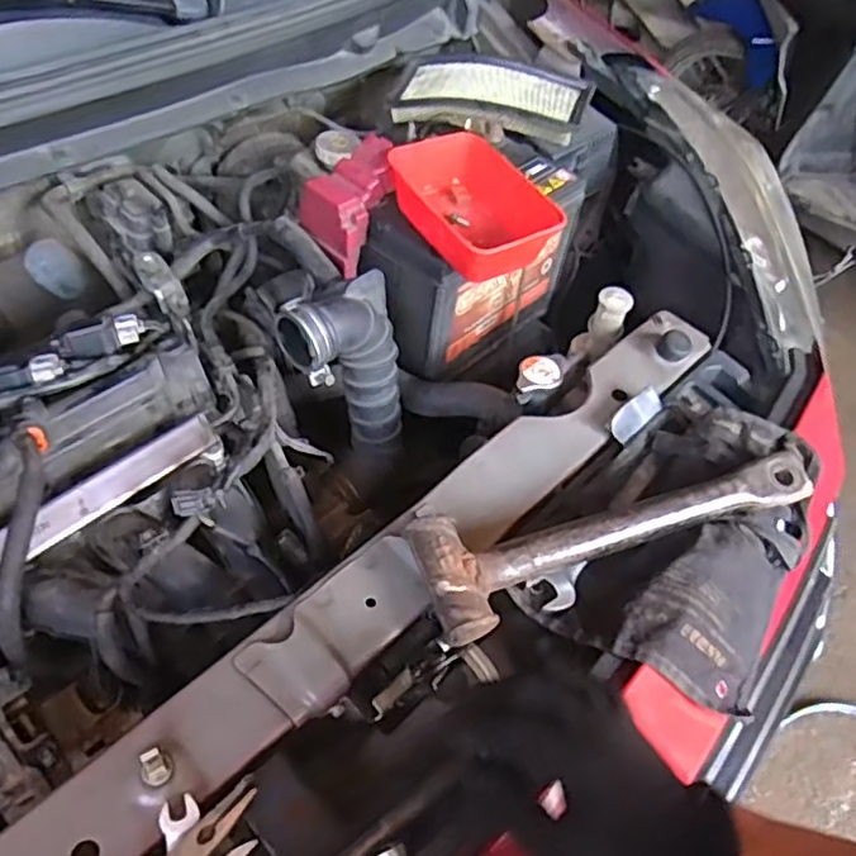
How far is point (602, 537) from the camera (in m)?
0.57
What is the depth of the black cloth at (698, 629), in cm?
57.9
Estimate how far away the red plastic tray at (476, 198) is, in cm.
73.8
